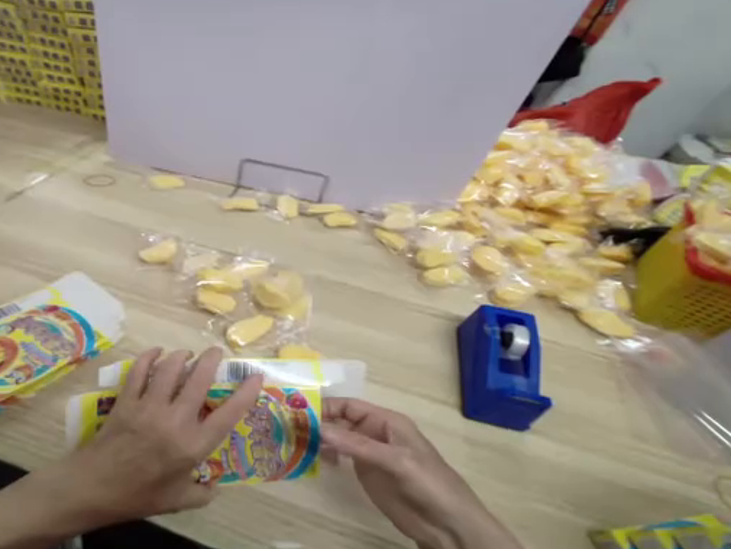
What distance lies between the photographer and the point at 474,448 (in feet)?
1.625

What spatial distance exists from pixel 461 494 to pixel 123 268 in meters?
0.460

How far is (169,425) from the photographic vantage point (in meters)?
0.283

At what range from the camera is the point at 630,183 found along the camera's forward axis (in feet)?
3.028

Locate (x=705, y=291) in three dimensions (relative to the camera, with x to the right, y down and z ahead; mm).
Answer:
(389, 21, 668)

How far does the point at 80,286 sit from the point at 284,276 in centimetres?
24.2

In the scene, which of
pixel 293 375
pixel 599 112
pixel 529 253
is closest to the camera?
pixel 293 375

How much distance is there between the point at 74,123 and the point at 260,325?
2.401ft

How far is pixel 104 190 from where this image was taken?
2.095 ft

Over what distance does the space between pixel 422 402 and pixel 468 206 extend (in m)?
0.409

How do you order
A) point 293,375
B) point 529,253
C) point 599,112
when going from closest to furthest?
point 293,375
point 529,253
point 599,112

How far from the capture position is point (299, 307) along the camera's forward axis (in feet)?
1.781

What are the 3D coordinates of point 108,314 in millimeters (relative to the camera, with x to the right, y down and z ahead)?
(-275, 59, 443)

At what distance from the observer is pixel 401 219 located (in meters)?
0.715

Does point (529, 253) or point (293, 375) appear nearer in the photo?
point (293, 375)

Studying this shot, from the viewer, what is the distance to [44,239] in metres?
0.535

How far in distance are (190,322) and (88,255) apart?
0.659ft

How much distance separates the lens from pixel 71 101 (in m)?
0.787

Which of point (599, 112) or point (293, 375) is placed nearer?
point (293, 375)

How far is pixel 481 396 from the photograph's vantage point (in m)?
0.500

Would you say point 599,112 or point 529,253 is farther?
point 599,112

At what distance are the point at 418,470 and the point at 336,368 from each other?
0.104m

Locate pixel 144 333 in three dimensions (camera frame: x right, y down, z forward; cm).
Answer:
(-24.2, 8.8, 46.4)
